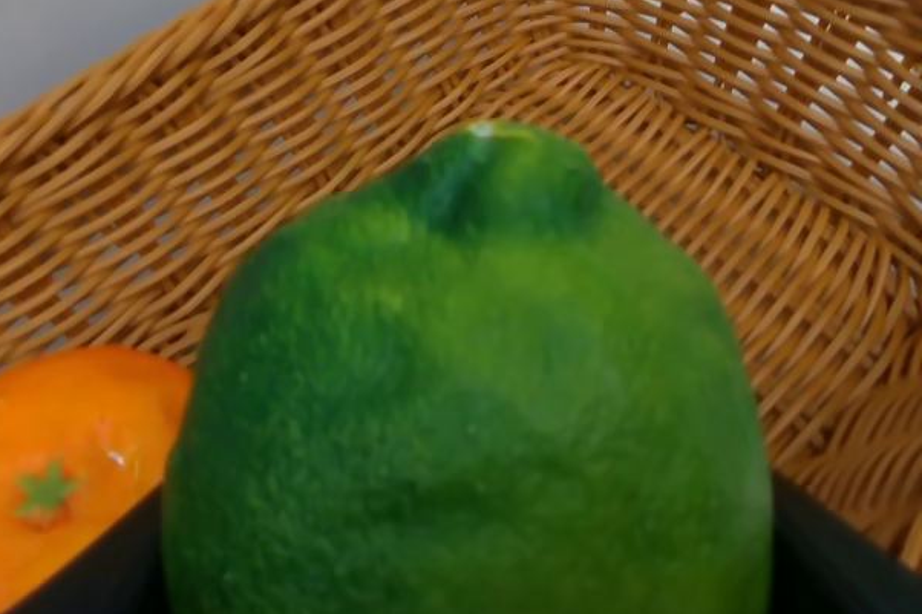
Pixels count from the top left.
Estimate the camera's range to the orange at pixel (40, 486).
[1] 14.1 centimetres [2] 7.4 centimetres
1
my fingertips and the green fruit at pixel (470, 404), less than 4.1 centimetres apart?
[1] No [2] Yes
1
